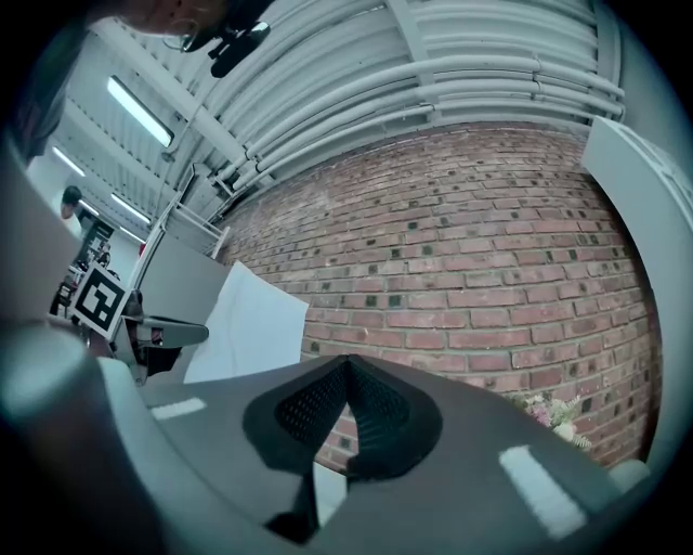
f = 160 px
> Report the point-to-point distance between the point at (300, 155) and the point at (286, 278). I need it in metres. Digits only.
1.046
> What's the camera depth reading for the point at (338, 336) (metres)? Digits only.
0.528
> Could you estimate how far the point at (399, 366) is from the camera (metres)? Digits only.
0.088
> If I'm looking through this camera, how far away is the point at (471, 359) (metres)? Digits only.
0.335
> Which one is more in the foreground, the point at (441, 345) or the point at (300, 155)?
point at (441, 345)
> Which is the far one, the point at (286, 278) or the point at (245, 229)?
point at (245, 229)
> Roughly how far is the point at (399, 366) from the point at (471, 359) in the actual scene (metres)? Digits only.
0.411
